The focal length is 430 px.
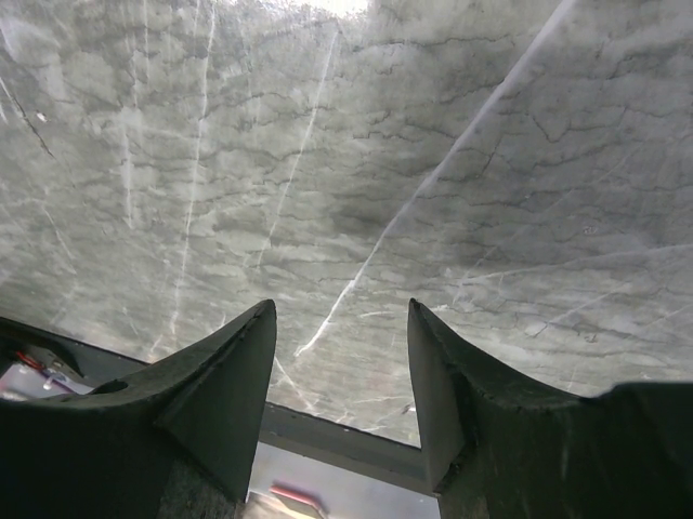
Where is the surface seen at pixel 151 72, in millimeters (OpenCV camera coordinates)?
(-64, -58, 133)

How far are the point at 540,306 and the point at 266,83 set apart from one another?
0.12 meters

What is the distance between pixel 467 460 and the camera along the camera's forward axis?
0.07 meters

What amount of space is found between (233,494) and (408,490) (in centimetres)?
37.9

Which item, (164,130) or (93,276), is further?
(93,276)

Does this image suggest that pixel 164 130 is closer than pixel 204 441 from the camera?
No

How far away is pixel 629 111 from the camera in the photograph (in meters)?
0.10

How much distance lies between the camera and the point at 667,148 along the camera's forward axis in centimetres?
10.3

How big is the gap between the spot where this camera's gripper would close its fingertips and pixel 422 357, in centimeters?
4.5

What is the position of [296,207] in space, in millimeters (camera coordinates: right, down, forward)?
(-22, -19, 160)

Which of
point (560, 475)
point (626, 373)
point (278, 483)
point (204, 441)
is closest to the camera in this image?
point (560, 475)

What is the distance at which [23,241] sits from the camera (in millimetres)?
258

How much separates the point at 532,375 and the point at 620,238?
0.314 ft

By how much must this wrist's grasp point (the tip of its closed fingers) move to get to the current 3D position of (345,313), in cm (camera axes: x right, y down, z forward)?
(0.1, 0.9, 5.8)

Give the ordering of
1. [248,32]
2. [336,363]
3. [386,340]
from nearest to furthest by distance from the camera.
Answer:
[248,32]
[386,340]
[336,363]

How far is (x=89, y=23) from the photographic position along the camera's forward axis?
0.13m

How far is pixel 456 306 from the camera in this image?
177 mm

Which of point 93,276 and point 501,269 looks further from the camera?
point 93,276

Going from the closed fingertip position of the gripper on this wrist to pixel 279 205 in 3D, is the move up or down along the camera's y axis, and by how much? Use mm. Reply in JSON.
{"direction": "up", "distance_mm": 38}

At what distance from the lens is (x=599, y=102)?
0.10 m

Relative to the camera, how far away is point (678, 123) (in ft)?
0.32

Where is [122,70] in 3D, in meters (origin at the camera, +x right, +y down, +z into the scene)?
(-0.075, -0.060, 0.135)

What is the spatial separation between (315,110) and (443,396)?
87mm

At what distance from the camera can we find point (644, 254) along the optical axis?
129mm

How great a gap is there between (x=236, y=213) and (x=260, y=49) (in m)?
0.07

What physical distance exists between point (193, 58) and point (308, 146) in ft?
0.14

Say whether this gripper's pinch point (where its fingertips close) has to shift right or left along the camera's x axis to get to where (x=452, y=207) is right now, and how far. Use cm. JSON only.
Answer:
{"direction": "right", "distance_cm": 3.7}
